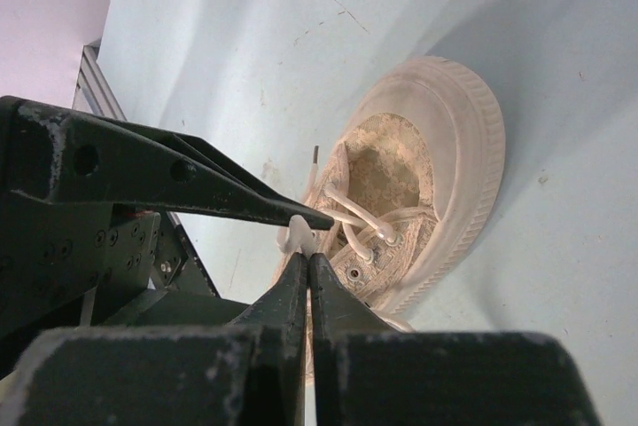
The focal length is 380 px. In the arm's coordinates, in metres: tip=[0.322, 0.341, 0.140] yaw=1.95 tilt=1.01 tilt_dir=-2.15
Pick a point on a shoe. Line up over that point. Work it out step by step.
Shoe: pixel (405, 186)
Spot straight below the gripper: (411, 232)
Offset right in the picture ≈ -0.012 m
Offset up in the picture ≈ 0.024 m
Picture right, in the arm's axes = (cos(yaw), sin(yaw)) = (cos(1.95), sin(1.95)) = (-0.370, 0.929)
Picture up, in the arm's axes = (-sin(yaw), cos(yaw)) = (-0.929, -0.370)
Move = offset right × picture right + offset up × picture up = -0.012 × (-0.370, 0.929) + 0.024 × (-0.929, -0.370) = (-0.018, -0.020) m
New position = tip + move = (0.322, 0.341) + (-0.018, -0.020) = (0.304, 0.321) m
Length of the move = √((-0.018)² + (-0.020)²) = 0.027 m
Already lined up (within 0.02 m)? 0.027 ≥ 0.02, so no
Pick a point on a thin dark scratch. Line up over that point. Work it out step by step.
Thin dark scratch: pixel (361, 24)
Spot straight below the gripper: (411, 232)
Offset right in the picture ≈ -0.064 m
Offset up in the picture ≈ 0.135 m
Picture right, in the arm's axes = (cos(yaw), sin(yaw)) = (cos(1.95), sin(1.95)) = (-0.370, 0.929)
Picture up, in the arm's axes = (-sin(yaw), cos(yaw)) = (-0.929, -0.370)
Move = offset right × picture right + offset up × picture up = -0.064 × (-0.370, 0.929) + 0.135 × (-0.929, -0.370) = (-0.102, -0.109) m
New position = tip + move = (0.322, 0.341) + (-0.102, -0.109) = (0.220, 0.232) m
Length of the move = √((-0.102)² + (-0.109)²) = 0.149 m
Already lined up (within 0.02 m)? 0.149 ≥ 0.02, so no
